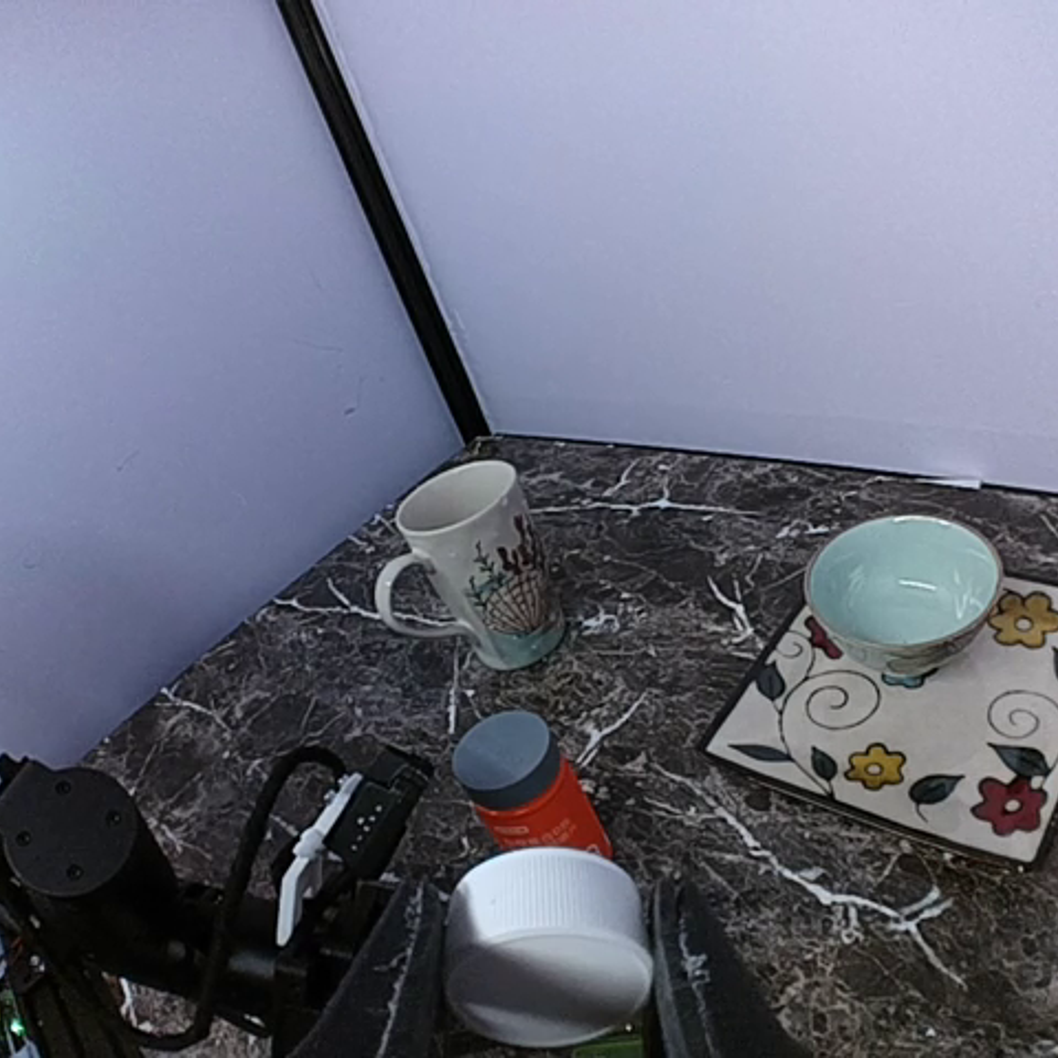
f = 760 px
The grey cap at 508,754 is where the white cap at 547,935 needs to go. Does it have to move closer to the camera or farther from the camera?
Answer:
Farther.
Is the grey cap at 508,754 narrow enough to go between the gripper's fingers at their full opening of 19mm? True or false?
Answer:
False.
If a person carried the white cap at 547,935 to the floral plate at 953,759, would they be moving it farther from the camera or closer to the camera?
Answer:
Farther.
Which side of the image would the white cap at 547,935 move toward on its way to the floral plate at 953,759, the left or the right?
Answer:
Right.
